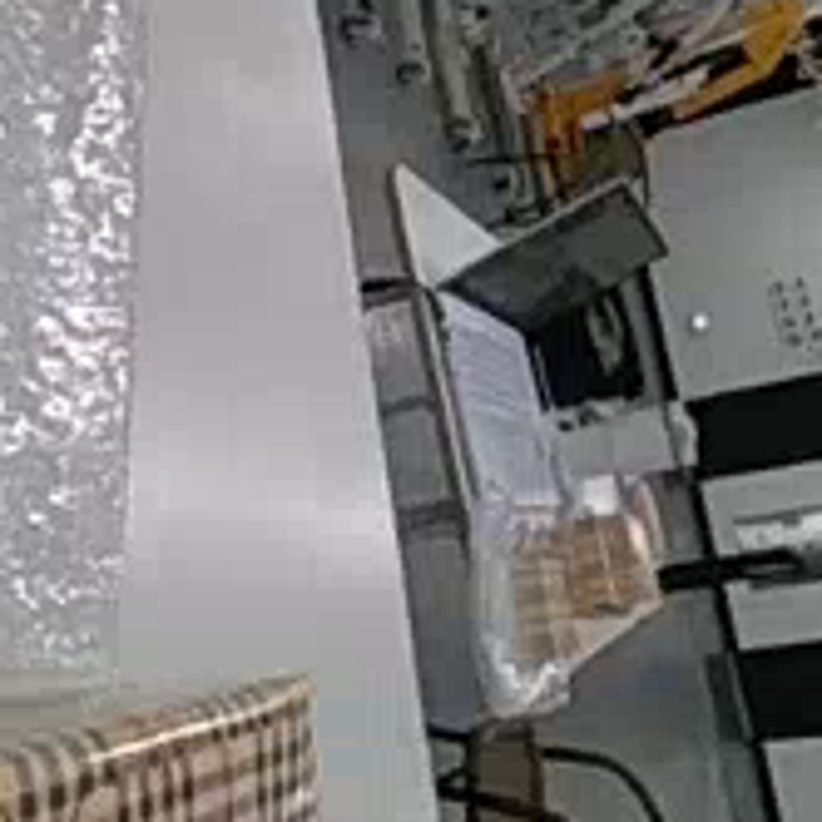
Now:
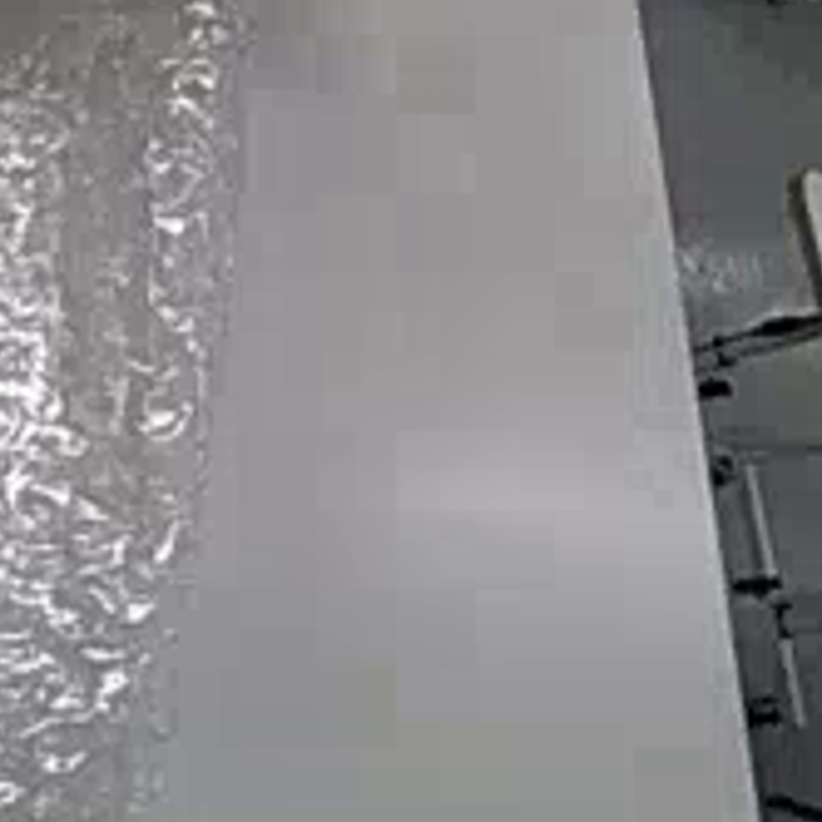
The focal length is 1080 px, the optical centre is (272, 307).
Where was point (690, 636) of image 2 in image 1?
[362, 449]
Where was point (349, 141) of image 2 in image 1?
[166, 69]
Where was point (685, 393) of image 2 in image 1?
[354, 288]
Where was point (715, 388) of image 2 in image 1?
hidden
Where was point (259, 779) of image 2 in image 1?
[152, 476]
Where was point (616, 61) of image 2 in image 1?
[307, 46]
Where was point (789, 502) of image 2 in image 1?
hidden
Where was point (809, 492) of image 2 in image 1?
hidden
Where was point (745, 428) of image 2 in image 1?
hidden
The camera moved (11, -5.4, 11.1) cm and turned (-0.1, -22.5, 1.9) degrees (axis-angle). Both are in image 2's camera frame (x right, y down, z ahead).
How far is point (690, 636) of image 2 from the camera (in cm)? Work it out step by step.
In image 1: (362, 449)
Lens distortion: small
Corrected for the turn = (362, 449) rotated by (0.1, 22.5, -1.9) degrees = (834, 453)
Disparity in y = 453 - 636 = -183 px
Pixels from centre = 453 - 307 = 146 px
Depth = (focal length * move down - pixels from centre * move ahead) / disparity = (1080 * (-5.4) - 146 * 11.1) / (-183) = (-5832 - 1620.6) / (-183) = -7452.6 / (-183) = 40.7 cm
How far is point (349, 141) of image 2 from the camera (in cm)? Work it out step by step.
In image 1: (166, 69)
Lens distortion: small
Corrected for the turn = (166, 69) rotated by (0.1, 22.5, -1.9) degrees = (592, 54)
Disparity in x = 592 - 349 = 243 px
Pixels from centre = 592 - 272 = 320 px
Depth = (focal length * move right - pixels from centre * move ahead) / disparity = (1080 * 11 - 320 * 11.1) / 243 = (11880 - 3552) / 243 = 8328 / 243 = 34.3 cm
